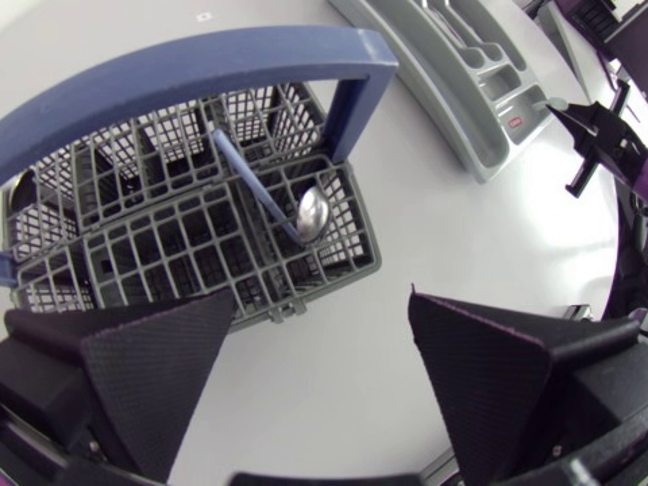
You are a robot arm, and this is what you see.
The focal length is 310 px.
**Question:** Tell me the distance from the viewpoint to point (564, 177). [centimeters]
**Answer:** approximately 40.8 cm

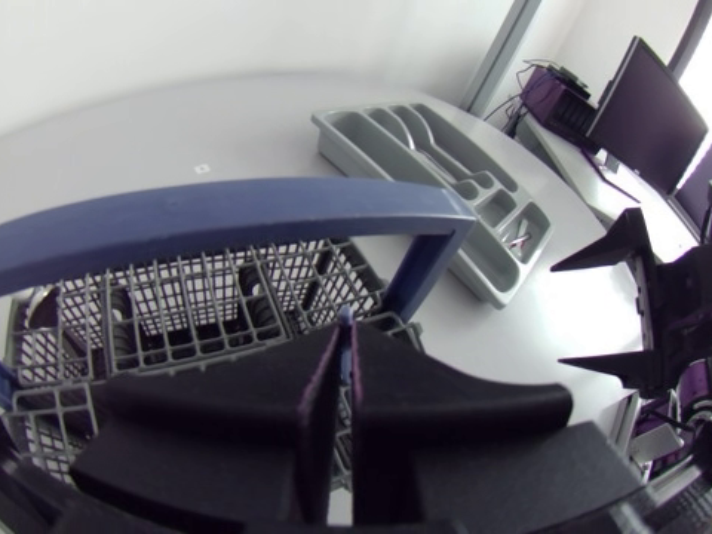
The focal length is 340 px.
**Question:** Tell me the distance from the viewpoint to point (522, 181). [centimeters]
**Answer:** approximately 66.4 cm

